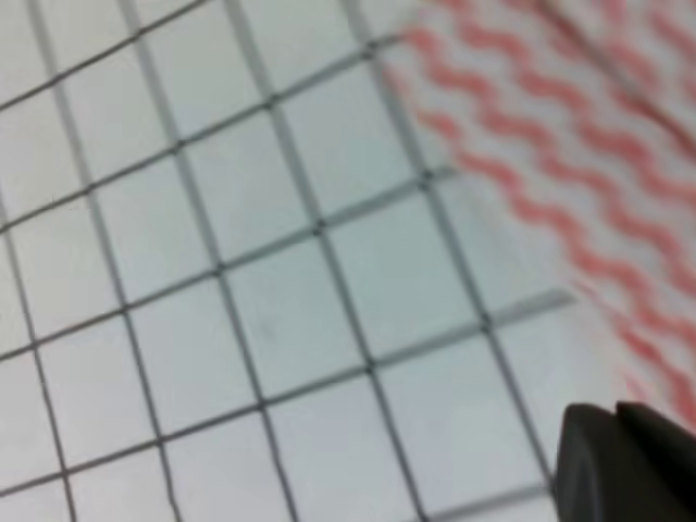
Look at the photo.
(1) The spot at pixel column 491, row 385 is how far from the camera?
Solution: 220mm
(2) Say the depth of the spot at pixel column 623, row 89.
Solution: 220mm
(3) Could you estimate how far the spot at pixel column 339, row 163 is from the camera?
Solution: 242mm
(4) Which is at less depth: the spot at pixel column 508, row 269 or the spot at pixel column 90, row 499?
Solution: The spot at pixel column 508, row 269
